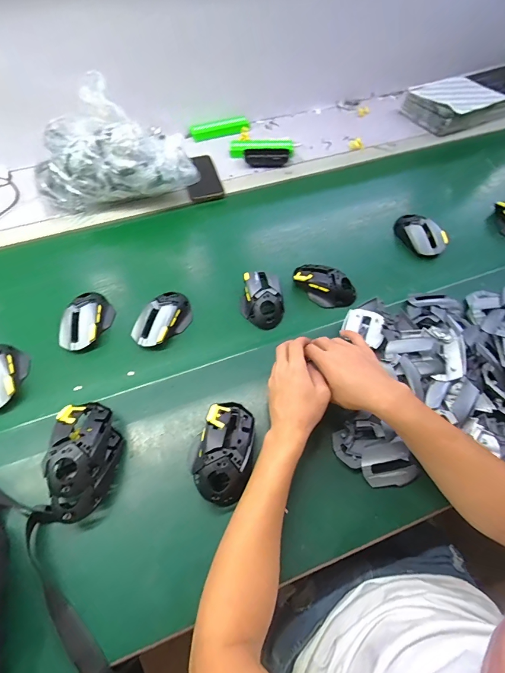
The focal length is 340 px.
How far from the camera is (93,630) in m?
0.373

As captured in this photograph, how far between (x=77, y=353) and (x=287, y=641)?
20.31 inches

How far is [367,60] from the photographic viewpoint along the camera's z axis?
3.554ft

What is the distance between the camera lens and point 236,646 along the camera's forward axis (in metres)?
0.307

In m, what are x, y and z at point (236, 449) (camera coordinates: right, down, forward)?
(-0.019, 0.139, 0.417)

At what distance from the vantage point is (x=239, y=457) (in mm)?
415

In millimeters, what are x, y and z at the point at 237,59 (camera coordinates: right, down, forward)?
(-64, -1226, 1510)

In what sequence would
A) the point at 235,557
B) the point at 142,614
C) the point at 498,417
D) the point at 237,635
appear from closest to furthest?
1. the point at 237,635
2. the point at 235,557
3. the point at 142,614
4. the point at 498,417

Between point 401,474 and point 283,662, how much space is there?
29.4 centimetres

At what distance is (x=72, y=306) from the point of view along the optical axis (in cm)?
56.6

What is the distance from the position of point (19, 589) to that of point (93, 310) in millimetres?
371

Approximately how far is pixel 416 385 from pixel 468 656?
28.2cm

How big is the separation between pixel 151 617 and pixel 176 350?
34.2cm

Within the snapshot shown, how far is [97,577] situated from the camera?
0.399m

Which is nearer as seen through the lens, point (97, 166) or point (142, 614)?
point (142, 614)

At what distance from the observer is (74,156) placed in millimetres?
628

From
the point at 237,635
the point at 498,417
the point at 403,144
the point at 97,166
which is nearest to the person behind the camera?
the point at 237,635

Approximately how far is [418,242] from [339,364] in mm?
381

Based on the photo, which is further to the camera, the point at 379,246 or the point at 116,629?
the point at 379,246

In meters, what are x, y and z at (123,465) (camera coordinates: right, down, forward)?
(-0.175, 0.175, 0.462)

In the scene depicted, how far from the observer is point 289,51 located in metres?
1.350

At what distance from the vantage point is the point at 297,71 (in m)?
1.371
